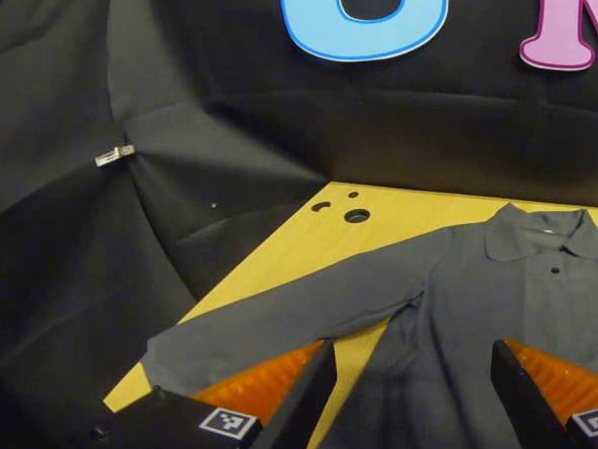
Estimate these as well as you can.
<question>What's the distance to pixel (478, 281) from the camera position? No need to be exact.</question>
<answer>0.41 meters</answer>
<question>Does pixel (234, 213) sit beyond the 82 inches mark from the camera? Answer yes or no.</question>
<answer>no</answer>
